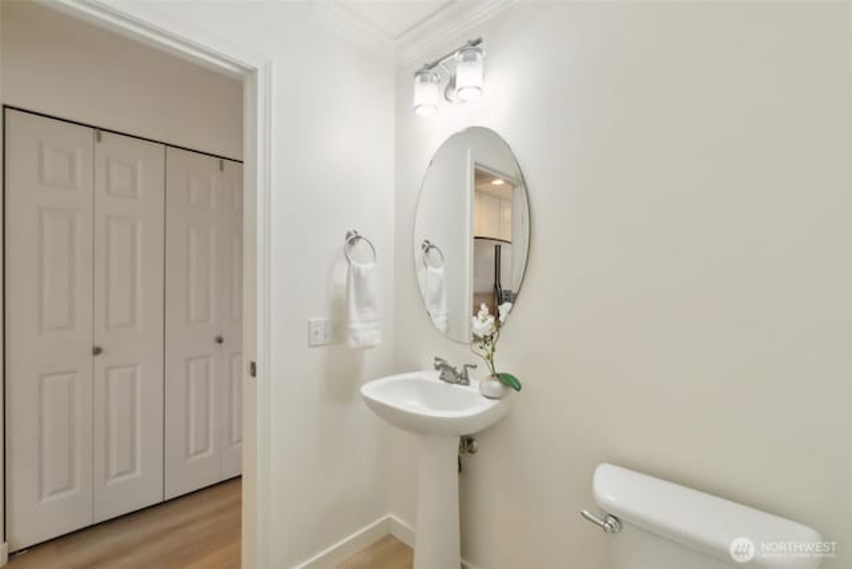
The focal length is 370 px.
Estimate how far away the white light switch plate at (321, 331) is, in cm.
165.3
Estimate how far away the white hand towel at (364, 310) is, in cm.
166.3
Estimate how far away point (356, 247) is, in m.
1.749
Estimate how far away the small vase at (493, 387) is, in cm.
141.5
